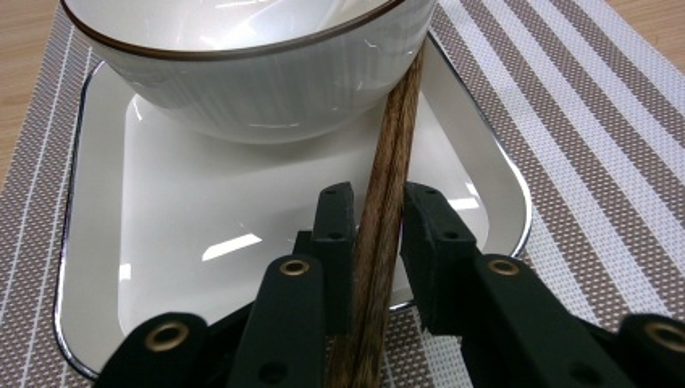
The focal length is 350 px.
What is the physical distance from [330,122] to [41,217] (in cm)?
12.8

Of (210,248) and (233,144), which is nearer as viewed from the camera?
(210,248)

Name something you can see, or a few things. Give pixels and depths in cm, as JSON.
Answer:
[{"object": "striped placemat", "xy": [582, 122], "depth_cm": 14.9}, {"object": "white bowl", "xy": [257, 80], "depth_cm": 8.2}, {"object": "square white plate", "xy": [97, 267], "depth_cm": 11.9}]

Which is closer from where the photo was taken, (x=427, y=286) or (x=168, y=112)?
(x=427, y=286)

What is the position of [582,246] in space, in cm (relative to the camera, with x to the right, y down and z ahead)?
(8.4, 1.8, 12.3)

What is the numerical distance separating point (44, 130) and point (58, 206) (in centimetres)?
4.8

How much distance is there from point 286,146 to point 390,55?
2.60 inches

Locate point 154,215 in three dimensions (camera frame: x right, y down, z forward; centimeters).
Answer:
(-7.3, 0.8, 13.6)

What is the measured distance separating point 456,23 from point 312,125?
0.127 meters

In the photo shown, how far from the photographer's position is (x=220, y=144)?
15.0 centimetres

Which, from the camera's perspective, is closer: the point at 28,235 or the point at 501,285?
the point at 501,285

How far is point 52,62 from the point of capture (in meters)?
0.189

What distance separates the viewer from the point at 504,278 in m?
0.065

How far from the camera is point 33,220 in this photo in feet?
0.462

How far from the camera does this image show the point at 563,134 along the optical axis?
0.146m

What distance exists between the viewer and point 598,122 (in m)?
0.148

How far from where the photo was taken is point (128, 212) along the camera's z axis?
0.137 m

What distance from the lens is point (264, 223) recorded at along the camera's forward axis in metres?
0.131
